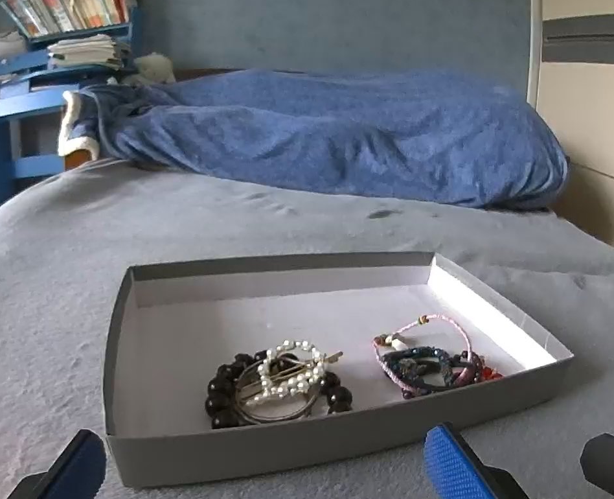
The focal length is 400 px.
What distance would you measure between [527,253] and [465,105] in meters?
0.613

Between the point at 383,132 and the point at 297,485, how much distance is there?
1.005 meters

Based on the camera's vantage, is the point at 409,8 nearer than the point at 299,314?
No

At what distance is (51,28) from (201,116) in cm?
103.2

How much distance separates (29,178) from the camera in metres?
1.570

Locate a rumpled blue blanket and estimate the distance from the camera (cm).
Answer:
(330,139), 98.2 cm

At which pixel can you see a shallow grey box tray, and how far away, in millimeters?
[266, 459], 158 millimeters

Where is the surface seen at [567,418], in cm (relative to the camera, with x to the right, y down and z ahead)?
(18.6, 10.6, 21.6)

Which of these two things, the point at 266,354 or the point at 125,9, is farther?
the point at 125,9

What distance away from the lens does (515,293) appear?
427 millimetres

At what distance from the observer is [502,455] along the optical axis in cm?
18.5

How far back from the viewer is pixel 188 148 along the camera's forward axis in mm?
950

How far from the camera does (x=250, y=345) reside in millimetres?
269

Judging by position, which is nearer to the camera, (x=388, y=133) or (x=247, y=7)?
(x=388, y=133)

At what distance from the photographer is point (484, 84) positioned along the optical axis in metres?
1.146

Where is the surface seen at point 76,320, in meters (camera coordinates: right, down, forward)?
(-0.182, 0.051, 0.275)

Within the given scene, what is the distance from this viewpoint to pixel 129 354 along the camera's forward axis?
23.0 cm

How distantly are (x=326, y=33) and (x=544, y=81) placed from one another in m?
1.136

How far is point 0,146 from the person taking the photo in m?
1.416
